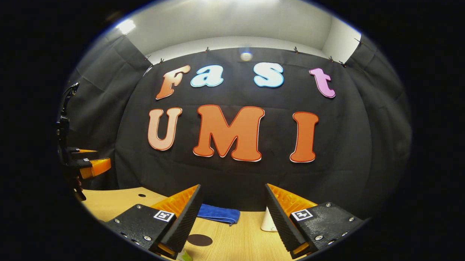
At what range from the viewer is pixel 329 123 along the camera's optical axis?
1.730ft

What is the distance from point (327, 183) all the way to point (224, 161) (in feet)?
2.05

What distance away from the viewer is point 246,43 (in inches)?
33.27

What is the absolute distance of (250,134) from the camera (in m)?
0.57

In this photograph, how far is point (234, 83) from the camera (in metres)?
0.67

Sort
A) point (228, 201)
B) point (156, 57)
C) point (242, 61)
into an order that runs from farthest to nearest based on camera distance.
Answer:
point (156, 57) → point (242, 61) → point (228, 201)

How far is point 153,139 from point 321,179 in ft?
3.34

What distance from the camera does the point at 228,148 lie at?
0.57 meters

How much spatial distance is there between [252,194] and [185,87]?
32.66 inches

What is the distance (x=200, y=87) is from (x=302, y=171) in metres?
0.80

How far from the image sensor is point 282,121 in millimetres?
570

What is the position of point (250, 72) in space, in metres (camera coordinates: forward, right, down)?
(0.676, 0.114, -0.418)

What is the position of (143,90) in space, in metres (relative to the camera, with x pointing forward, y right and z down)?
(0.744, -0.743, -0.386)

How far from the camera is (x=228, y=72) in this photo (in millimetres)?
696

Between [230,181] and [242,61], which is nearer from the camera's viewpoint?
[230,181]

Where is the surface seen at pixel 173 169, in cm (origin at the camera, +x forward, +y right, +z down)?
(58.7, -33.3, 24.7)

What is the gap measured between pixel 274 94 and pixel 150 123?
0.78 meters

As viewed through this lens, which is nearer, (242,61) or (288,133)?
(288,133)

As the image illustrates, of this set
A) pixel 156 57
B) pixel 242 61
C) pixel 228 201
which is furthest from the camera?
pixel 156 57

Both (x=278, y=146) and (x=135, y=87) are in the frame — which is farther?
(x=135, y=87)

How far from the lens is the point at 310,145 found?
517mm

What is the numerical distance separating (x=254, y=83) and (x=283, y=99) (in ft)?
0.66

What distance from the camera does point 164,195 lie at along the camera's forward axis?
57.9cm
